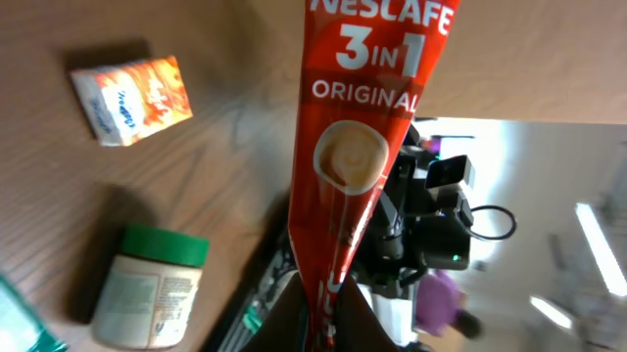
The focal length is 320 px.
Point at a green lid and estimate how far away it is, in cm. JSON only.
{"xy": [153, 243], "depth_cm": 23.3}
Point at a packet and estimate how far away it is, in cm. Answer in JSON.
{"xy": [375, 40], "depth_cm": 7.5}
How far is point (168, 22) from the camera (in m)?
0.282
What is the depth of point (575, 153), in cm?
235.0
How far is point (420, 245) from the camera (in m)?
0.357
